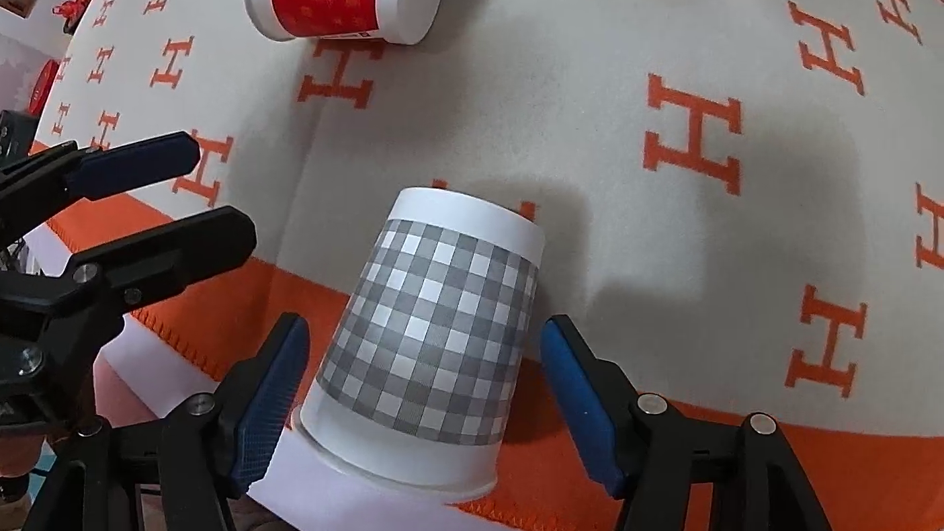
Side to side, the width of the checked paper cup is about five centimetres.
